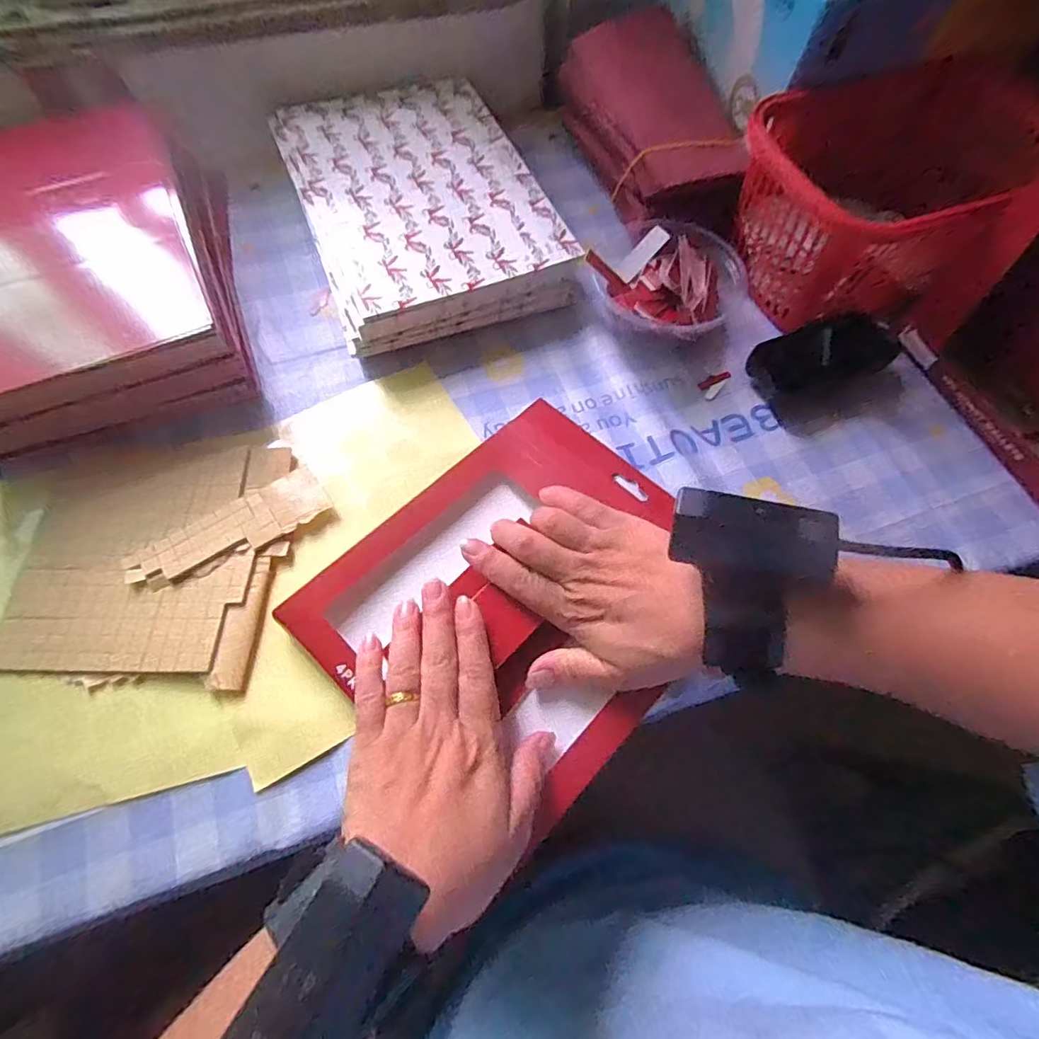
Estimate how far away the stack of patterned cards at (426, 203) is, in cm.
45.4
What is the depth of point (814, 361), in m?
0.390
